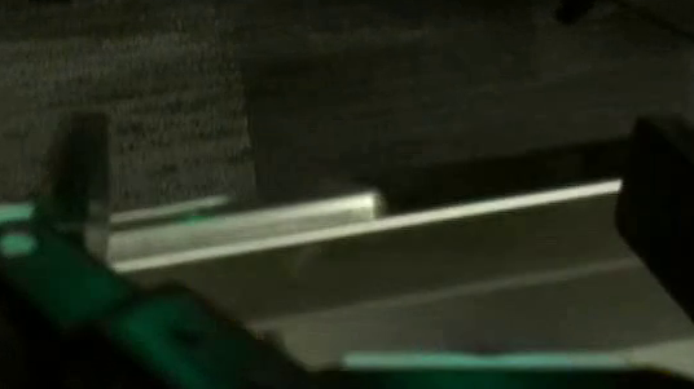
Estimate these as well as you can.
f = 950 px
> How far does the spot at pixel (631, 229) sit from the spot at pixel (48, 215), in millimetres? Leave out the unit.
99
> Quick one: the spot at pixel (212, 383) or the spot at pixel (165, 191), which is farther out from the camera?
spot at pixel (165, 191)
> Can you see whether the spot at pixel (184, 35) or the spot at pixel (48, 215) is farther from the camera?
spot at pixel (184, 35)
> Tell me the distance from the viewpoint to the spot at pixel (40, 65). (Unit: millimetres) Leave out the unit.
1044
> Which is farther away in this picture, the spot at pixel (631, 229) or the spot at pixel (174, 23)?
spot at pixel (174, 23)
> Distance, the spot at pixel (212, 383) to the spot at pixel (184, 35), in millimetres? Leave out the unit.
1027
